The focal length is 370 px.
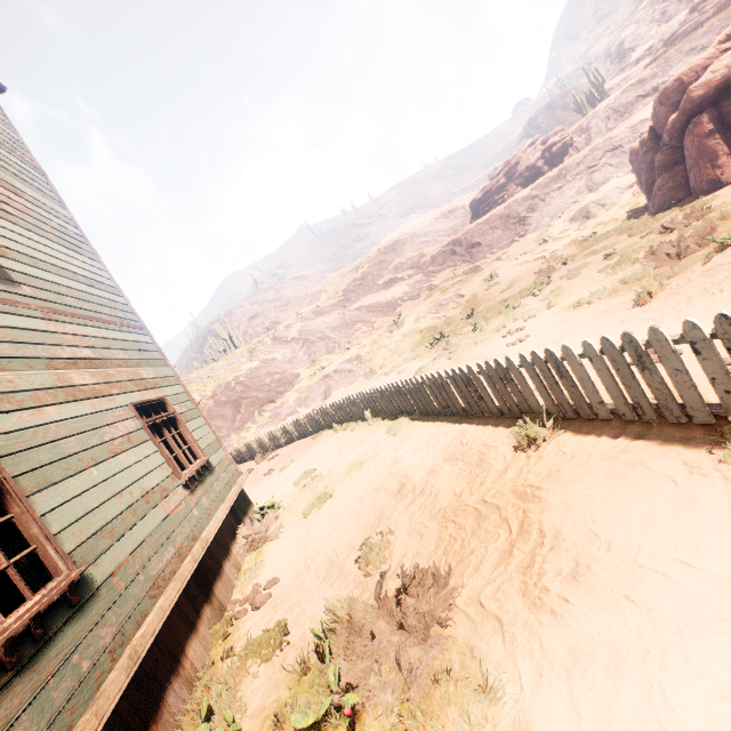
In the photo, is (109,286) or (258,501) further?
(258,501)

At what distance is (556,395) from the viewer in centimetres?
476

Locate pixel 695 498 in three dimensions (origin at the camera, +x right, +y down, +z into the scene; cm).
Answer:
(245, 99, 272)

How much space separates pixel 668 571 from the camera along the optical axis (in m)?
2.33

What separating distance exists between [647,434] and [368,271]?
4814cm

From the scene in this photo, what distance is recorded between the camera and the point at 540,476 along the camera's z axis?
4.06 m

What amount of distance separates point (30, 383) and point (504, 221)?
42.2 metres

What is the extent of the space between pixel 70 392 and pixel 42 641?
293cm

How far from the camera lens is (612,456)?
144 inches

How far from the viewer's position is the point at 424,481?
5543 mm

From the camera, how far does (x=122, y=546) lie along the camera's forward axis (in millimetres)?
4035

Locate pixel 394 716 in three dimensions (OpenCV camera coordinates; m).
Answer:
(0.19, 2.31, 2.40)

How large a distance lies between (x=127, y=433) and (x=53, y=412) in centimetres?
120

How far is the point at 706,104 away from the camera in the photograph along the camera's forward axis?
13.5 meters

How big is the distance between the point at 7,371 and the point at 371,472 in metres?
5.53

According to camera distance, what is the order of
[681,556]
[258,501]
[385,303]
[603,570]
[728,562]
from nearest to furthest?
[728,562] < [681,556] < [603,570] < [258,501] < [385,303]

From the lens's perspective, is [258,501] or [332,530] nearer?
[332,530]

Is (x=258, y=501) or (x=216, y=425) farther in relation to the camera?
(x=216, y=425)

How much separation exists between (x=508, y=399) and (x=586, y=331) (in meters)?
3.25

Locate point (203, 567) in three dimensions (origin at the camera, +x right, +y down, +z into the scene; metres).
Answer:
(-2.39, 2.98, 5.39)

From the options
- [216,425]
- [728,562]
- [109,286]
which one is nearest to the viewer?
[728,562]

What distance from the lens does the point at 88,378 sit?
5.21 meters

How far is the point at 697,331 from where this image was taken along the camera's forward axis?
298 cm
